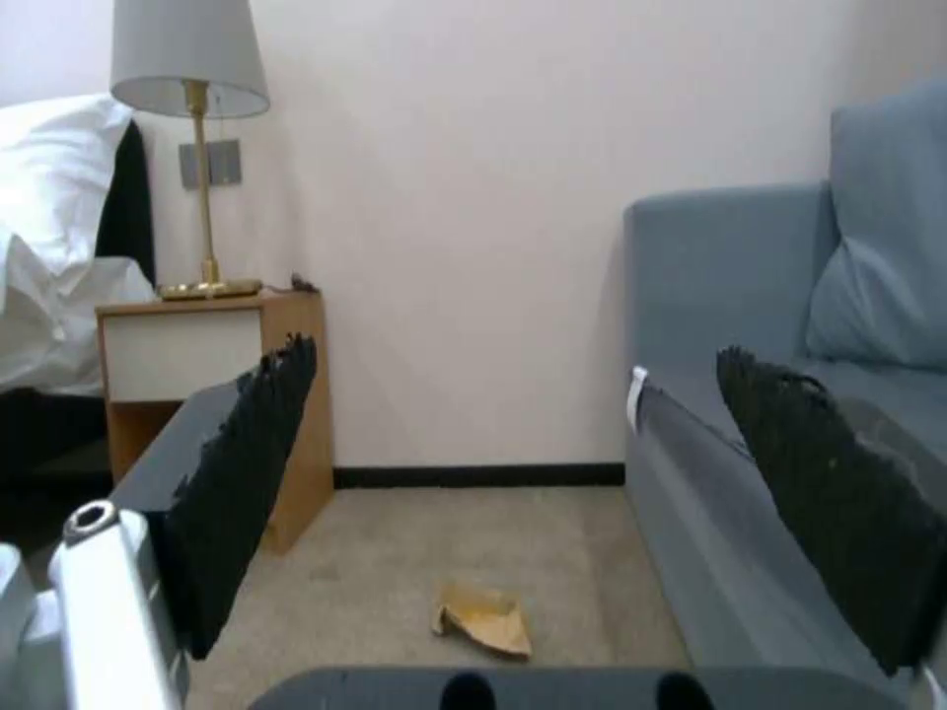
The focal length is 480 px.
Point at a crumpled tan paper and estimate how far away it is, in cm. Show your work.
Pixel: (481, 618)
Opposite edges: (436, 602), (528, 631)
Size in pixels = √((528 - 436)² + (631 - 602)²) = 96 px
Physical size ≈ 16.2 cm
Depth = focal length × physical size / size in pixels = 480 × 16.2 / 96 = 81.0 cm
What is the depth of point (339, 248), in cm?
133.7
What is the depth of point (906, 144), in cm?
84.9
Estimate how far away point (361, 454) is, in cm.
138.5
